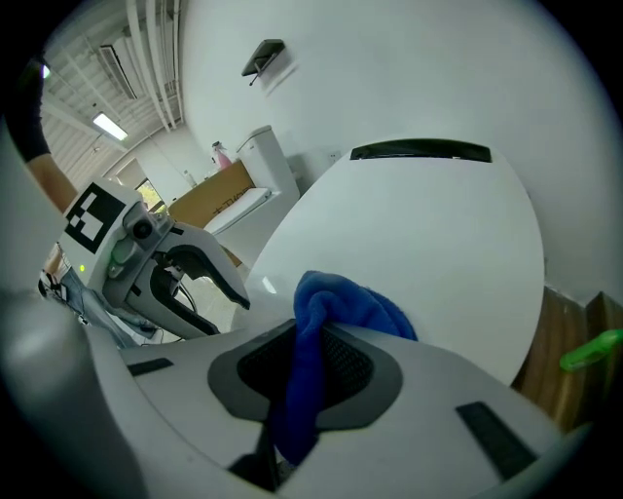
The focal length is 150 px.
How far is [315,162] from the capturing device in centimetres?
75.6

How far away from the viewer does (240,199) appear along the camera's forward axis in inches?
35.06

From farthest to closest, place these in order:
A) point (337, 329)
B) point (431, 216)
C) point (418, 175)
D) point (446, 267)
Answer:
point (418, 175) > point (431, 216) > point (446, 267) > point (337, 329)

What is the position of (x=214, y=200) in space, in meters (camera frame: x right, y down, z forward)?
(-0.661, -0.337, 0.867)

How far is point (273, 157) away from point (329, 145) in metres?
0.287

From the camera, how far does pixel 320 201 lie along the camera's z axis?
10.74 inches

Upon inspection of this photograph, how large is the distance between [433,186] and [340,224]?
153mm

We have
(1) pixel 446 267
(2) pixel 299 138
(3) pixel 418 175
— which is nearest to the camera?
(1) pixel 446 267

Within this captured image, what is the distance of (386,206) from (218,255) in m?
0.218

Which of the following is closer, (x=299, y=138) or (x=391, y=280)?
(x=391, y=280)

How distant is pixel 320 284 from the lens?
11.1 centimetres

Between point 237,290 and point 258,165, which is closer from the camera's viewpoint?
point 237,290

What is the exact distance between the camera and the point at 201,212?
0.838m

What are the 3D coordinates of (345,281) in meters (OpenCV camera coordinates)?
(0.026, 0.024, 0.112)

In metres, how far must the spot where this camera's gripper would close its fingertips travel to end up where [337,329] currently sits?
0.031

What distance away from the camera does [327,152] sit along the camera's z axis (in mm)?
654

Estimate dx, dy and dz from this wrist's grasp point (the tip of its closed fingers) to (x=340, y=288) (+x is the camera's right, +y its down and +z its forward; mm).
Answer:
(28, -23, 3)

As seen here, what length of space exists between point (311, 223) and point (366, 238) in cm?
10.1

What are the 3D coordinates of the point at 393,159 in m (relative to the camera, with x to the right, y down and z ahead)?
(0.165, -0.184, 0.250)

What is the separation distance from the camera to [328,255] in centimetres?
18.9

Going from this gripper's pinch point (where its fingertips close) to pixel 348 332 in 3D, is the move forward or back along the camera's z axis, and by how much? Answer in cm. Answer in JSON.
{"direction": "back", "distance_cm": 2.7}

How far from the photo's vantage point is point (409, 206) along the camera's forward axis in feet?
0.568

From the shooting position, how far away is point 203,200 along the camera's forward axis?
2.703ft

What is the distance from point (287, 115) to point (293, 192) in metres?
0.439

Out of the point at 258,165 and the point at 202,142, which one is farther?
the point at 202,142

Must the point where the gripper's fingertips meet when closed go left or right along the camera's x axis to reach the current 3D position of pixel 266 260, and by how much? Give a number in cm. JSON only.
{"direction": "left", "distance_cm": 6.8}
